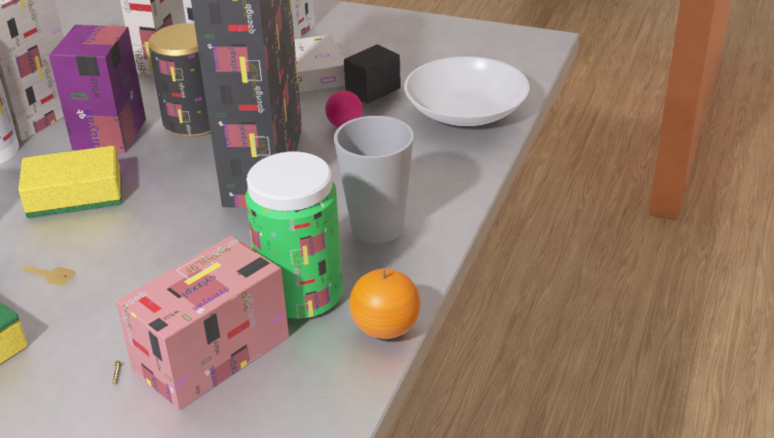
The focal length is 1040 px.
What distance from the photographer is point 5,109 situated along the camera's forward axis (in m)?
1.150

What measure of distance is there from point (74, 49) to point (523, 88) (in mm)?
502

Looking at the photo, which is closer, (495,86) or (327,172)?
(327,172)

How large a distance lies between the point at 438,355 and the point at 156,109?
750 millimetres

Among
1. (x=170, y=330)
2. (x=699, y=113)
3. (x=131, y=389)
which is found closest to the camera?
(x=170, y=330)

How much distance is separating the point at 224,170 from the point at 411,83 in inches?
11.11

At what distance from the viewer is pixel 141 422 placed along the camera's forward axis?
842 mm

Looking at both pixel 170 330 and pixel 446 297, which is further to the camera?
pixel 446 297

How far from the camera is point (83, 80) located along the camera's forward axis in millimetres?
1122

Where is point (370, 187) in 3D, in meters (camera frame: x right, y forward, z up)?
(-0.016, 0.977, 0.029)

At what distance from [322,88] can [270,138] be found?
264 millimetres

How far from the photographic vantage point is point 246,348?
88.2 centimetres

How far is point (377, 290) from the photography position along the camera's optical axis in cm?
88.3

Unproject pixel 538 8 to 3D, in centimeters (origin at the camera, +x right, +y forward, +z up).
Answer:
(41.8, 289.0, 58.2)

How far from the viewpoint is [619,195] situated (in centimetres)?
215.9

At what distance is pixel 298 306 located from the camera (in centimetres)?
92.2

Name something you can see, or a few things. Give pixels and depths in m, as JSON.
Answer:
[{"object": "cup", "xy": [375, 175], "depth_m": 0.967}, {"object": "jar", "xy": [298, 228], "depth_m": 0.872}]

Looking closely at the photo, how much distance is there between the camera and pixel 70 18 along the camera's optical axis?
1460 millimetres
